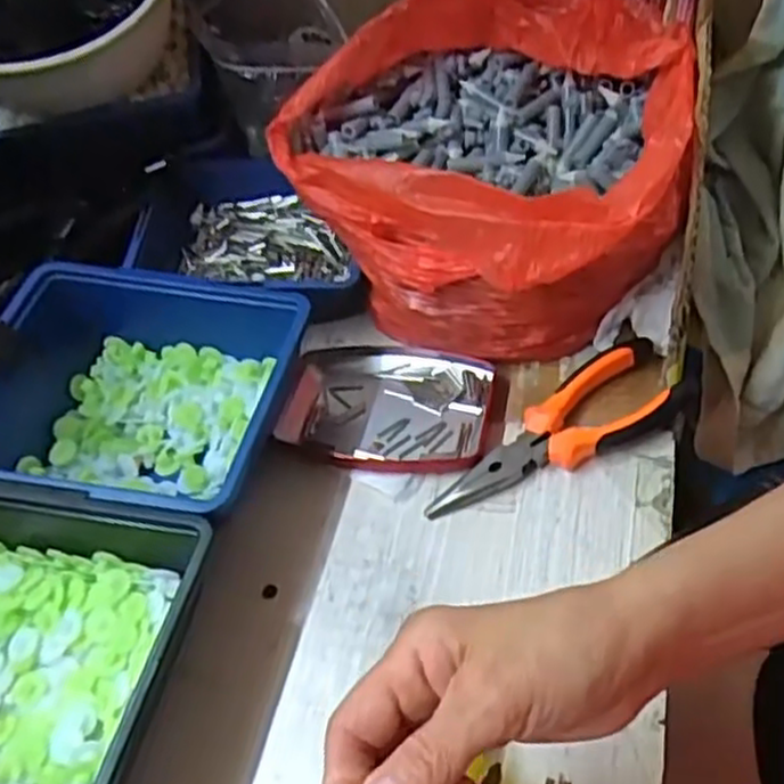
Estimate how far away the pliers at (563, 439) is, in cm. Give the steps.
Opposite edges: (424, 511), (699, 389)
Actual span parallel to the image plane ≈ 16.7 cm
Span in pixels = √((699 - 424)² + (511 - 389)²) = 301 px
Focal length ≈ 830 px
Distance = focal length × actual span / span in pixels = 830 × 16.7 / 301 = 46.0 cm
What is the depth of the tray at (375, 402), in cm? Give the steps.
Opposite edges: (291, 393), (503, 428)
Actual span parallel to the image plane ≈ 12.7 cm
Span in pixels = √((503 - 291)² + (428 - 393)²) = 215 px
Distance = focal length × actual span / span in pixels = 830 × 12.7 / 215 = 49.0 cm
